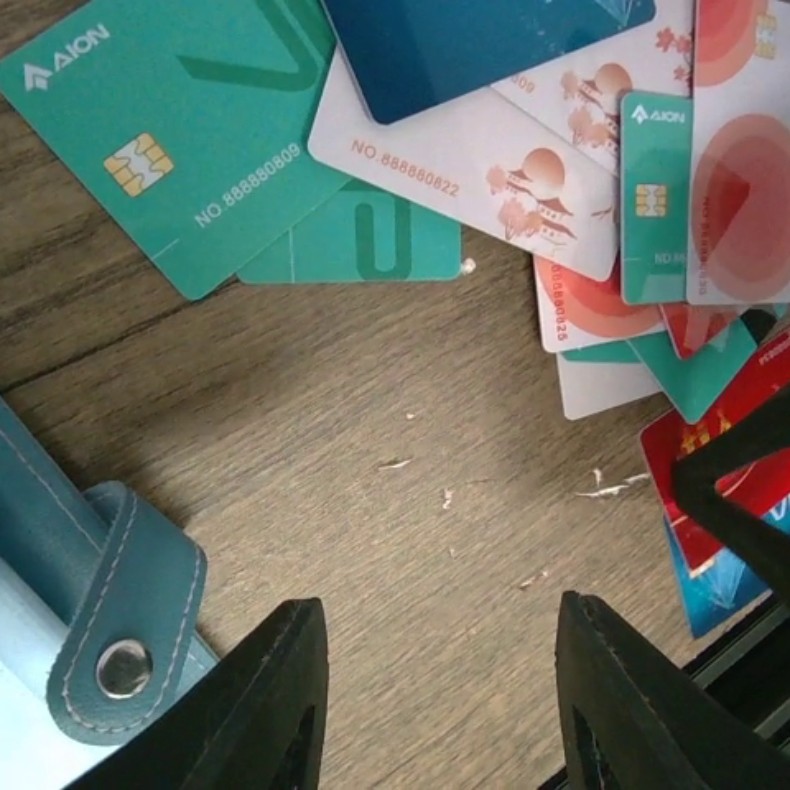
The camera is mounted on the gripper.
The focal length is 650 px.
If the picture were rotated 90 degrees to the left, would the red card at (x=756, y=486) sit below or above the white card at (x=471, y=160)? Above.
Taking error as where the robot ended minus where it should be, in image x increasing rightward: if it should be at the blue card at (x=417, y=53) but ended at the red card at (x=756, y=486), is the error negative or positive? Positive.
If you read the image row by row starting at the bottom edge, which of the blue card at (x=417, y=53) or the red card at (x=756, y=486) comes up first? The red card.
